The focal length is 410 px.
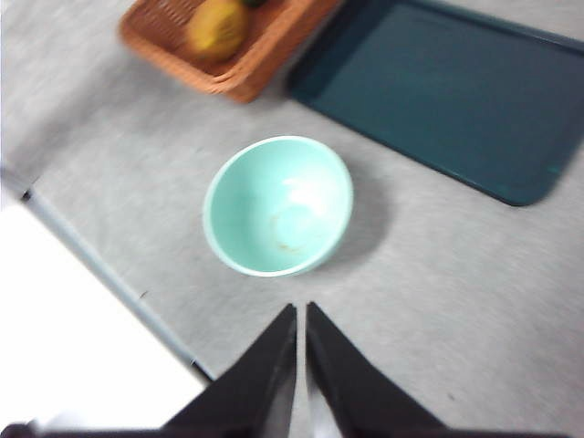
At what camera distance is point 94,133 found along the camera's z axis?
0.487 meters

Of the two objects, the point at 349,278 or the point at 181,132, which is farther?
the point at 181,132

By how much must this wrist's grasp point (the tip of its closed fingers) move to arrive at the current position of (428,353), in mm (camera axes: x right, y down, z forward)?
(93, 70, 179)

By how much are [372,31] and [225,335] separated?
33.3cm

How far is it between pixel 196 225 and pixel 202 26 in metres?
0.205

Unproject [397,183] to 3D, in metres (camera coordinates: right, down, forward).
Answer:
(0.086, -0.030, 0.359)

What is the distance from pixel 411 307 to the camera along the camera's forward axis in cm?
31.7

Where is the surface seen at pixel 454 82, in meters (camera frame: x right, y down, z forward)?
(0.142, -0.124, 0.377)

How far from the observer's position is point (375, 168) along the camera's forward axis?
0.371 m

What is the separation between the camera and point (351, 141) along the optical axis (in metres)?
0.388

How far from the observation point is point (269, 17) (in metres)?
0.466

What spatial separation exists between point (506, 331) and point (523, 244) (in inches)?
2.66

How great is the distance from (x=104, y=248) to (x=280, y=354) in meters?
0.382

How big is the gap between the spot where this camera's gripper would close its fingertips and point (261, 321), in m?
0.233

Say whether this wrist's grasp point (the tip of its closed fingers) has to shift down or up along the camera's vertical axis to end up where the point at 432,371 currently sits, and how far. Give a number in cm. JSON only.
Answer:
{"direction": "down", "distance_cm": 8.1}

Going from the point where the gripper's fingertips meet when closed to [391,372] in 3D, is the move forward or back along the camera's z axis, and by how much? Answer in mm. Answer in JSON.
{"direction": "forward", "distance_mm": 181}

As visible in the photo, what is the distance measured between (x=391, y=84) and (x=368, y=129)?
5.4 centimetres

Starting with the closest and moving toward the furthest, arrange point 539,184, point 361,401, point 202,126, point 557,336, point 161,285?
1. point 361,401
2. point 557,336
3. point 539,184
4. point 161,285
5. point 202,126

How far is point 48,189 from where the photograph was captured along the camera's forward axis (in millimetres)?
472

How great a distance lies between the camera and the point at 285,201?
1.255 ft

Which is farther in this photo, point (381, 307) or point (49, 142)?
point (49, 142)

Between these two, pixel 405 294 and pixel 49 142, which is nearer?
pixel 405 294

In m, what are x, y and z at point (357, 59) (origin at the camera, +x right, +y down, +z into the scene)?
(0.059, -0.161, 0.419)

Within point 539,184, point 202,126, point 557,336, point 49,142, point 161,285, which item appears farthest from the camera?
point 49,142

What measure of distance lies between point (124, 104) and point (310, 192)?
0.270 metres

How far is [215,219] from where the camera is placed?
1.129 ft

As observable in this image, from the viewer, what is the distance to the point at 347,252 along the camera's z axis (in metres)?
0.349
